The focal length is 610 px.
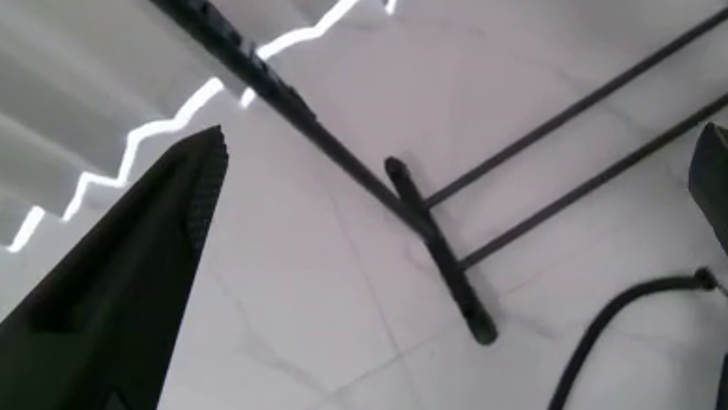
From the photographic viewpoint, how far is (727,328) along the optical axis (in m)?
0.866

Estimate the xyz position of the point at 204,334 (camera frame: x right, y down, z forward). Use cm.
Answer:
(-31.0, 25.3, 124.8)

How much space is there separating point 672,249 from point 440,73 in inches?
22.42

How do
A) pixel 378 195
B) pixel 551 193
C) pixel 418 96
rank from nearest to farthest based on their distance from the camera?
pixel 378 195, pixel 551 193, pixel 418 96

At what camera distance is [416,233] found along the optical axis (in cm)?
104.0

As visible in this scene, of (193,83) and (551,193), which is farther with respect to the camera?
(193,83)

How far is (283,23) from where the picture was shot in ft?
4.572

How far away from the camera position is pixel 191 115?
147.2 centimetres

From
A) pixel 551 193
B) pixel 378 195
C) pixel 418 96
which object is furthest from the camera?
pixel 418 96

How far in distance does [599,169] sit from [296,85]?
0.699 metres

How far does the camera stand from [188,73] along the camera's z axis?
1.381m

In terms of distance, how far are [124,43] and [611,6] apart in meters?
0.990

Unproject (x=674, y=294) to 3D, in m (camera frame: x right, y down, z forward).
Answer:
(0.480, 0.139, 0.913)

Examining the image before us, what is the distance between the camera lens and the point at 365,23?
4.517 ft

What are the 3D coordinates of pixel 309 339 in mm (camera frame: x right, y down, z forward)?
(-96, 246, 1151)

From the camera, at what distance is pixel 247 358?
118.9cm

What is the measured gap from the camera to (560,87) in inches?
44.21

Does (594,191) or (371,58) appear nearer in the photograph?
(594,191)

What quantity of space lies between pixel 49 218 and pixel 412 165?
908 mm

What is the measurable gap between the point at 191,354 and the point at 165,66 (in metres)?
0.617

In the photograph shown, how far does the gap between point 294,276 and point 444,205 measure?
0.326m

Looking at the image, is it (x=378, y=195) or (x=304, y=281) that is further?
(x=304, y=281)

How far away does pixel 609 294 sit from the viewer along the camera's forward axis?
0.955 metres
